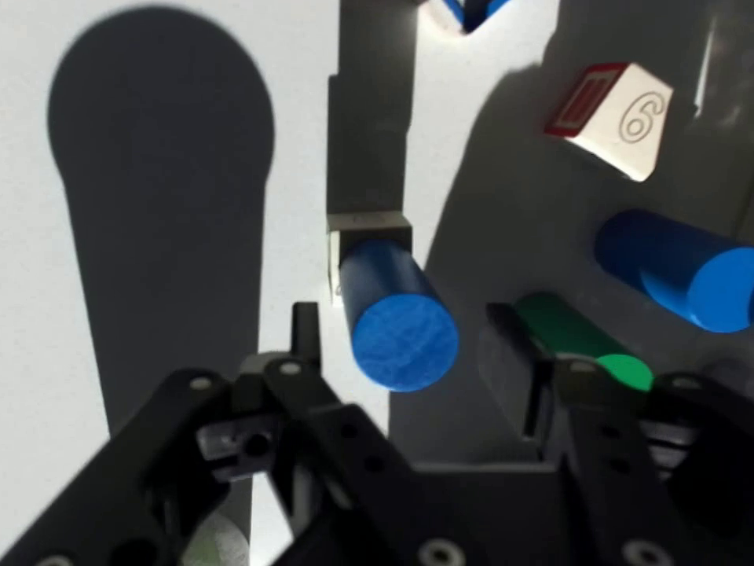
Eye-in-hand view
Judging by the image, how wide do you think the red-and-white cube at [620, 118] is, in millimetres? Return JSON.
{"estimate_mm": 34}
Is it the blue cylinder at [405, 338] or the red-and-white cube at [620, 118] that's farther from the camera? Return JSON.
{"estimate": "red-and-white cube"}
